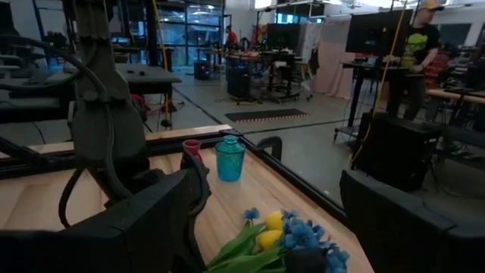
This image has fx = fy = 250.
> The flowers at (280, 236): how do the jaws need to move on all three axes to get there? Use m. Leave out the unit. Use signs: + is right and down and forward.
[0.041, 0.204, 0.187]
